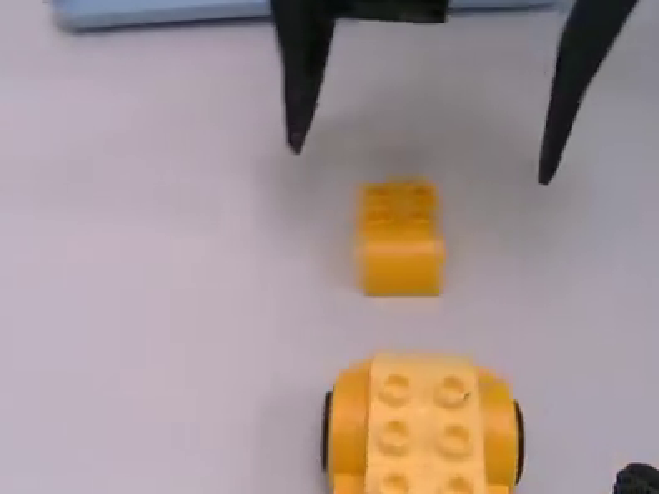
Looking at this photo, would you say the point at [596, 253] is nearer to the camera than the point at [583, 2]?
No
Looking at this photo, would you say the point at [365, 489] is nearer to the camera than the brick at pixel [401, 245]?
Yes
Quick one: depth of the point at [436, 343]? In centimeters, please.
25.2 cm
Estimate how far from the lens the point at [363, 335] is. In centimeters, please.
25.6 cm
Is the point at [501, 323] at less than 30 cm from the camera?
Yes
What depth would a depth sensor at the camera report for the point at [128, 298]? In centimeters, please.
27.5 cm
